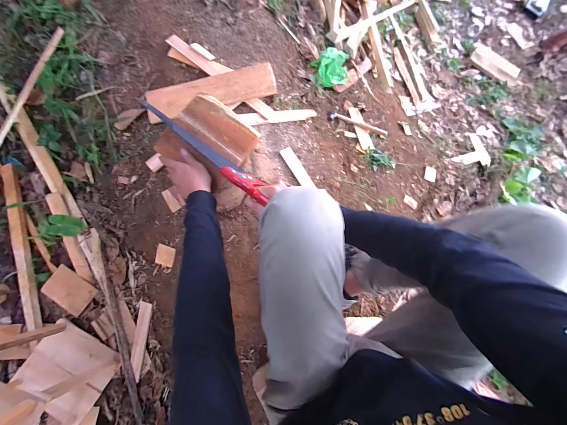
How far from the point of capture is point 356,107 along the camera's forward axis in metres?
1.040

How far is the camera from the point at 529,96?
4.752 feet

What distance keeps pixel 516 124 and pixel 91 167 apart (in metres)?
2.088

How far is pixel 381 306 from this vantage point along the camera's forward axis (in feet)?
2.598

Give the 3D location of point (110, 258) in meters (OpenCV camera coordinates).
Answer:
(-0.568, 0.150, 0.798)

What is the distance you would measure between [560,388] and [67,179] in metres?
1.173

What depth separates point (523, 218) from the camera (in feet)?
1.124

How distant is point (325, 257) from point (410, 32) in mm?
1732

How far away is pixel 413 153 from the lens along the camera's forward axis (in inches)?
41.84

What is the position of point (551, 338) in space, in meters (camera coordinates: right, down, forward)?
(0.212, 0.099, 0.192)

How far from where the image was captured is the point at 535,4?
5.406ft

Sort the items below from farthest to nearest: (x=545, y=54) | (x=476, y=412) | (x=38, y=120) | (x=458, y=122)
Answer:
(x=545, y=54), (x=458, y=122), (x=38, y=120), (x=476, y=412)

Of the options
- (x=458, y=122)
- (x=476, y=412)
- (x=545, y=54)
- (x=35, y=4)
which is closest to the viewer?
(x=476, y=412)

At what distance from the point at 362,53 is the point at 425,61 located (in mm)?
518

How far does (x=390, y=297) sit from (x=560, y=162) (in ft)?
4.671

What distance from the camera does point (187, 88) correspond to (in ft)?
2.470

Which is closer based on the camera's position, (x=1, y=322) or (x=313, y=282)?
(x=313, y=282)

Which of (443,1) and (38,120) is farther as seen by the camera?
(443,1)

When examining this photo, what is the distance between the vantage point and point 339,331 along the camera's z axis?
39.0cm

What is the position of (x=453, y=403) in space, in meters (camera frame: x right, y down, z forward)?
(0.160, 0.180, 0.229)

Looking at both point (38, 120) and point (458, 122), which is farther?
point (458, 122)

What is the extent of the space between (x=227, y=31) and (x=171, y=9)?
0.179 metres

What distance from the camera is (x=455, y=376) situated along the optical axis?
420mm
